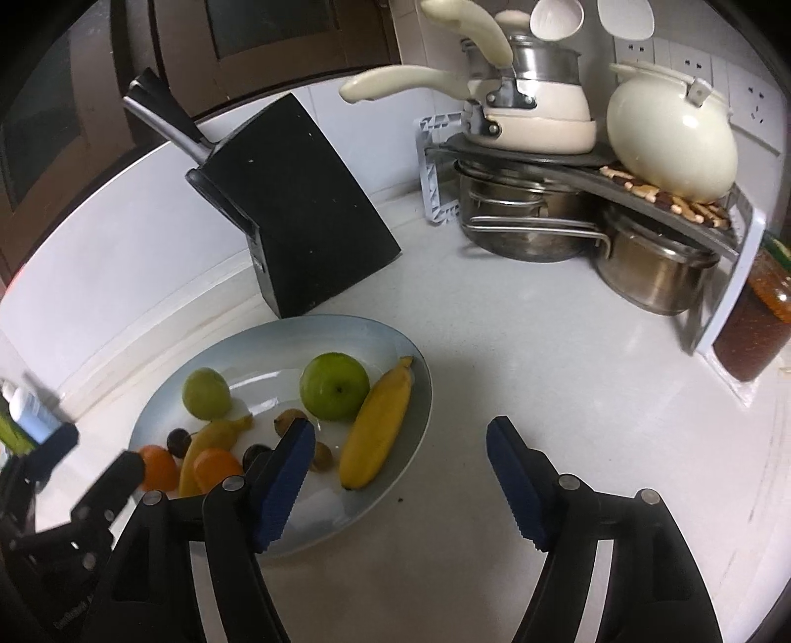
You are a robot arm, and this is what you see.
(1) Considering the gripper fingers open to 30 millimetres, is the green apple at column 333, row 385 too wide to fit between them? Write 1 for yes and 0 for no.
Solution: 1
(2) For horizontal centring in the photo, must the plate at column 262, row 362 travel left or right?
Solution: right
